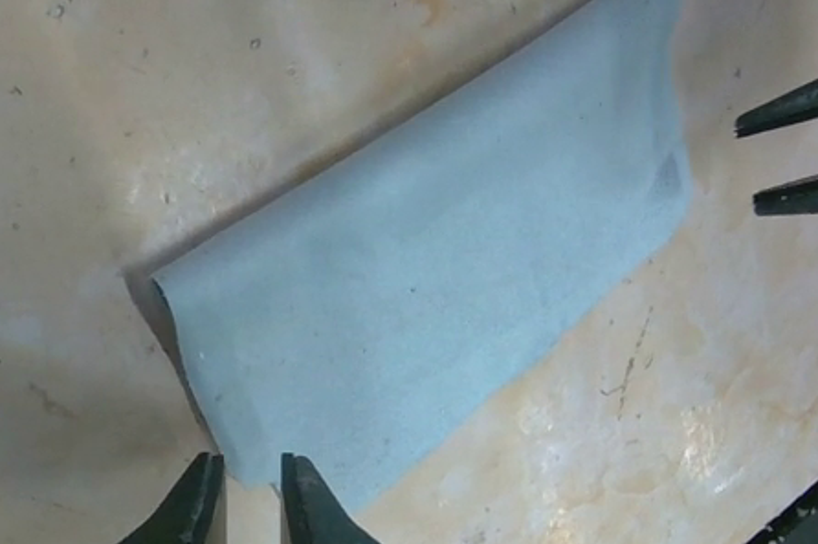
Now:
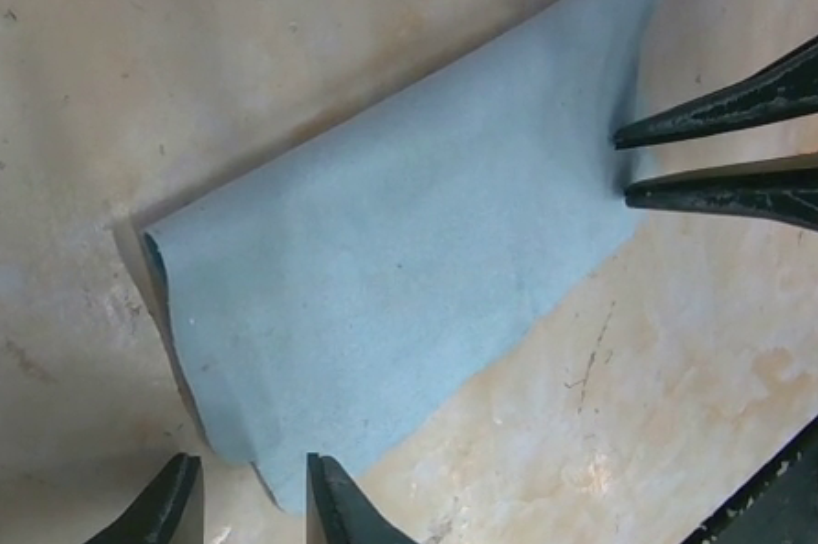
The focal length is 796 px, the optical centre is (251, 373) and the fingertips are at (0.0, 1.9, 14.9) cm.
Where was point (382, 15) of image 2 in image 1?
[383, 49]
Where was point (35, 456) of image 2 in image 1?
[62, 487]
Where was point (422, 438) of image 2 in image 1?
[447, 453]
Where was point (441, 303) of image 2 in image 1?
[458, 322]
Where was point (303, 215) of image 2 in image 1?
[309, 249]
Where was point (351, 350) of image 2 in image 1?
[366, 373]
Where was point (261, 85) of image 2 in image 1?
[262, 129]
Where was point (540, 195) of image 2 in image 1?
[561, 210]
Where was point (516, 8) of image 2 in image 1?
[526, 25]
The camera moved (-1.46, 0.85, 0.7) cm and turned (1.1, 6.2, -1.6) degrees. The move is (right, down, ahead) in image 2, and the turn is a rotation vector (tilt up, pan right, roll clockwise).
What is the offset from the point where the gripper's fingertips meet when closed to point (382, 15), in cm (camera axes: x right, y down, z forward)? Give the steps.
Same point in image 1: (383, 49)
Lens distortion: small
Corrected for the turn = (383, 49) rotated by (-1.1, -6.2, 1.6) degrees = (304, 73)
Parallax in x = 304 - 382 = -78 px
Pixels from centre = 304 - 251 = 53 px
Depth = (focal length * move right - pixels from centre * move ahead) / parallax = (796 * (-1.46) - 53 * 0.7) / (-78) = (-1162.16 - 37.1) / (-78) = -1199.26 / (-78) = 15.4 cm
Right of the camera = (x - centre x) * depth / focal length = (382 - 251) * 15.4 / 796 = 2.5 cm
Down from the camera = (y - centre y) * depth / focal length = (15 - 373) * 15.4 / 796 = -6.9 cm
From the fingertips = (right, down, depth) - fingertips = (2.5, -6.9, 15.4) - (0.0, 1.9, 14.9) = (2.5, -8.8, 0.5) cm
Would the fingertips close on that exact spot? no
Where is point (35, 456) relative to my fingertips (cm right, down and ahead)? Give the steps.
Same point in image 1: (62, 487)
Lens distortion: small
Corrected for the turn = (62, 487) rotated by (-1.1, -6.2, 1.6) degrees = (-36, 500)
Parallax in x = -36 - 35 = -71 px
Pixels from centre = -36 - 251 = -287 px
Depth = (focal length * move right - pixels from centre * move ahead) / parallax = (796 * (-1.46) - (-287) * 0.7) / (-71) = (-1162.16 - (-200.9)) / (-71) = -961.26 / (-71) = 13.5 cm
Right of the camera = (x - centre x) * depth / focal length = (35 - 251) * 13.5 / 796 = -3.7 cm
Down from the camera = (y - centre y) * depth / focal length = (456 - 373) * 13.5 / 796 = 1.4 cm
From the fingertips = (right, down, depth) - fingertips = (-3.7, 1.4, 13.5) - (0.0, 1.9, 14.9) = (-3.7, -0.5, -1.4) cm
Would the fingertips close on that exact spot? maybe
